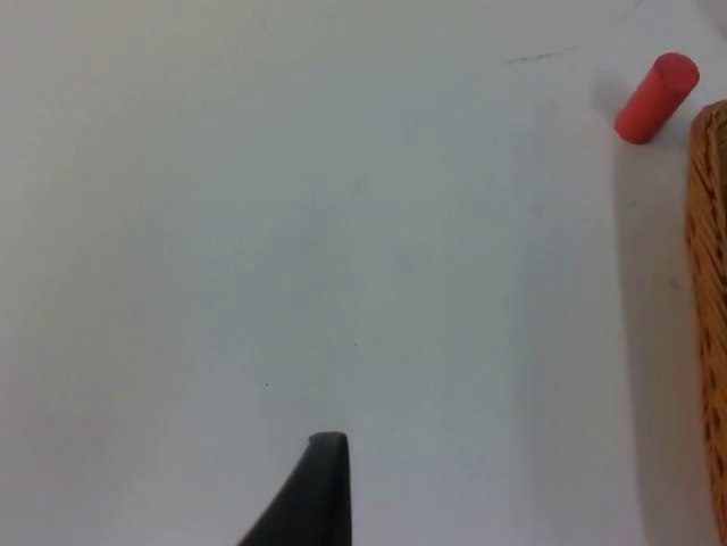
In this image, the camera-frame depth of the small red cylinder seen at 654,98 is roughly 45.7 centimeters.
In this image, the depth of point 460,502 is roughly 37.8 centimeters.
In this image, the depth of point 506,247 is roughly 44.6 centimeters.
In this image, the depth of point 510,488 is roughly 38.3 centimeters.
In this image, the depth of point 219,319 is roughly 41.0 centimeters.
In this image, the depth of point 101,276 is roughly 41.5 centimeters.
